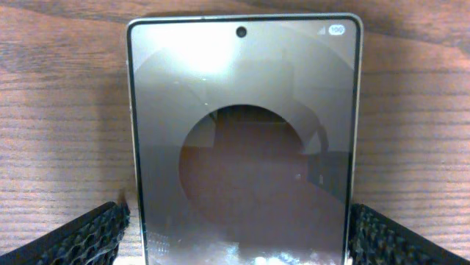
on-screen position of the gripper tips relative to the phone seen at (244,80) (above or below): below
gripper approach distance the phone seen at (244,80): 1.1cm
